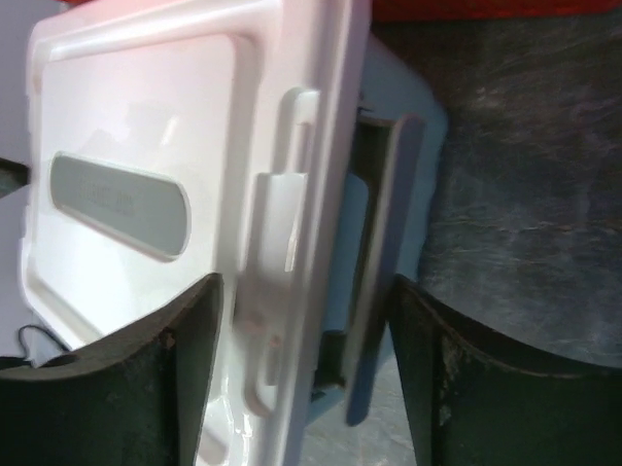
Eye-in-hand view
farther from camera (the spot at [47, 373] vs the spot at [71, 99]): the spot at [71, 99]
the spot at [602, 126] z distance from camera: 0.199 metres
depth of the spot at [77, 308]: 0.240 metres
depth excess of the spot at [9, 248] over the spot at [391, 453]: 0.475 metres
